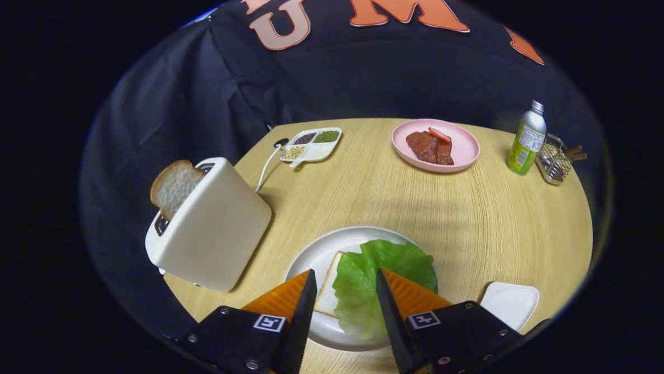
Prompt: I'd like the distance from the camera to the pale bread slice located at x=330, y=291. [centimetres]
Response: The depth is 18.4 centimetres.

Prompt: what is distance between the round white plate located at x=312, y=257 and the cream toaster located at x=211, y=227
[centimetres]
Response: They're about 15.9 centimetres apart.

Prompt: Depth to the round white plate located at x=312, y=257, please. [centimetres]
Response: 24.8 centimetres or so.

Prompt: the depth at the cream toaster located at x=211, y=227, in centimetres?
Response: Estimated at 22.0 centimetres.

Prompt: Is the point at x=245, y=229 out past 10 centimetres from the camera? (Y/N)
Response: Y

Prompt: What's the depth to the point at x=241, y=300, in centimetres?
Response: That's 23.5 centimetres.

